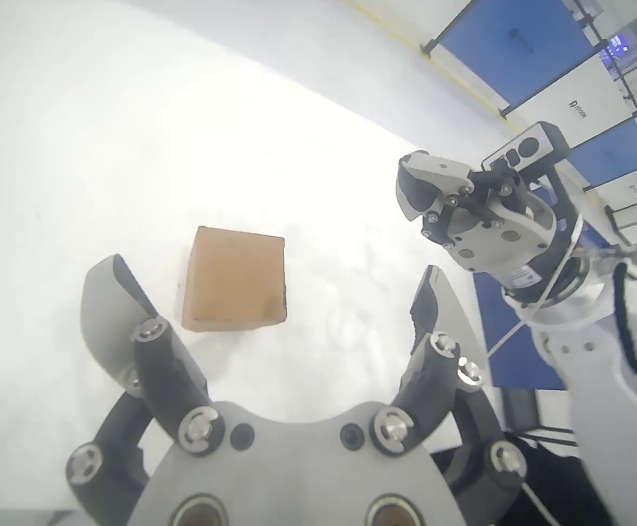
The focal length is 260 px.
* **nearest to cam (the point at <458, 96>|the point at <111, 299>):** the point at <111, 299>
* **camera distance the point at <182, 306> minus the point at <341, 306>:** -4 in
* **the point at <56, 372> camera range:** 8 in
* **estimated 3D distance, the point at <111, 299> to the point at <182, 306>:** 8 in
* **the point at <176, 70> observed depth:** 13 in
